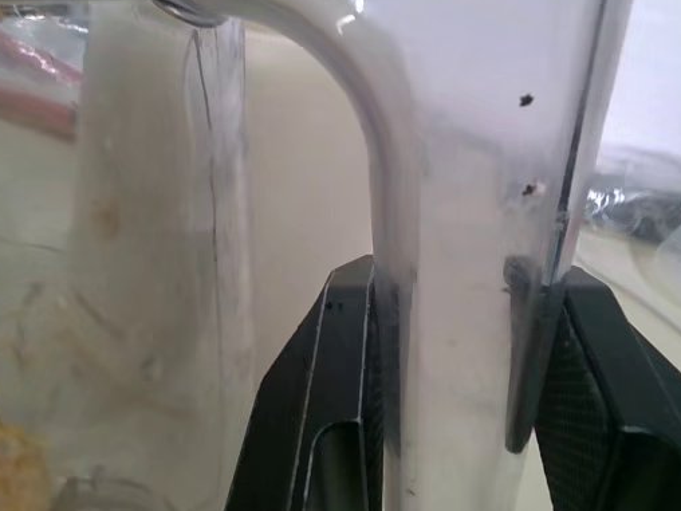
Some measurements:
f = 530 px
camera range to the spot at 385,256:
78 mm.
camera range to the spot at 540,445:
76 mm.
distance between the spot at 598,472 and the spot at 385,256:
38 mm.
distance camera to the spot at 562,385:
68 mm.
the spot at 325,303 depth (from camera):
73 mm.
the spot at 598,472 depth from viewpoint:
60 mm.
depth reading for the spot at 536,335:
72 mm.
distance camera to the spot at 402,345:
78 mm.
